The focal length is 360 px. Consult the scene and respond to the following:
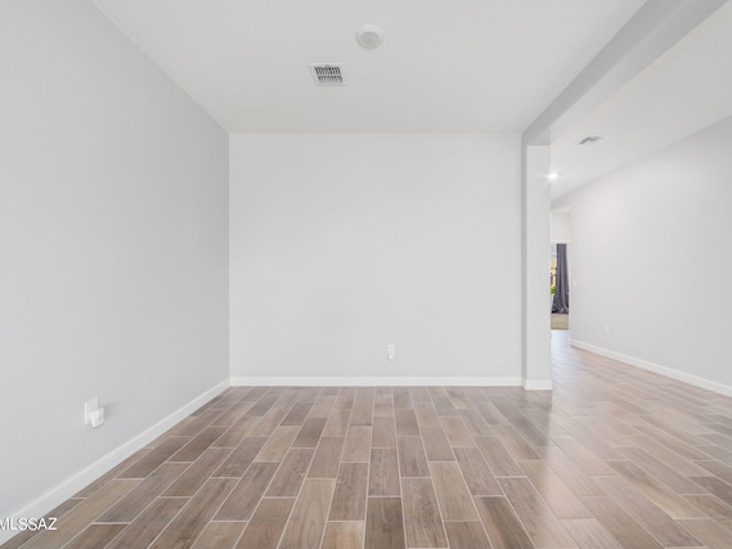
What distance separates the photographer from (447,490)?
1807 millimetres

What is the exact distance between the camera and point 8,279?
1434 millimetres

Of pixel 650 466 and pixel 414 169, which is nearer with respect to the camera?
pixel 650 466

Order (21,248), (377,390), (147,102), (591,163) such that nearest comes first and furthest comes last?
(21,248) → (147,102) → (377,390) → (591,163)

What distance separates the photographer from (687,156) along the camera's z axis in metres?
3.92

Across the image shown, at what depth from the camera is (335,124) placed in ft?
11.3

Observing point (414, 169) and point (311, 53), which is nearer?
point (311, 53)

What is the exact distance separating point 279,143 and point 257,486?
10.0 ft

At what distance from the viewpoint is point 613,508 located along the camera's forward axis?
1.68m

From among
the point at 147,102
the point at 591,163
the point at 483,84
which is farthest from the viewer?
the point at 591,163

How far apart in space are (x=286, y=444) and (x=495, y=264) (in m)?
2.58

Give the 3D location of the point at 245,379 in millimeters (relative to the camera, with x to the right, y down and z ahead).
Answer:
(-1231, 1071, 3607)

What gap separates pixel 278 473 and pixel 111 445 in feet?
3.20

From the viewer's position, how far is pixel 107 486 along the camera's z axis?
181 cm

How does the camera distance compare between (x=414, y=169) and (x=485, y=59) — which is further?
(x=414, y=169)

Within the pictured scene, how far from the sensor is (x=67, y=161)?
1714 mm

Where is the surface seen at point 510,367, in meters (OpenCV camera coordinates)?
(1.44, 0.93, 3.65)

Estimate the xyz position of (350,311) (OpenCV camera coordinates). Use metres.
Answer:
(-0.16, 0.38, 3.65)

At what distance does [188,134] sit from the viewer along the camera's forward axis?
2.86m

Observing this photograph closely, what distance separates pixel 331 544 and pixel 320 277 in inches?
97.9

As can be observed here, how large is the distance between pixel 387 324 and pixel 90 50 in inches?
117

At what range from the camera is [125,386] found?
212 centimetres

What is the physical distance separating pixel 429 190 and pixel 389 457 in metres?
2.52
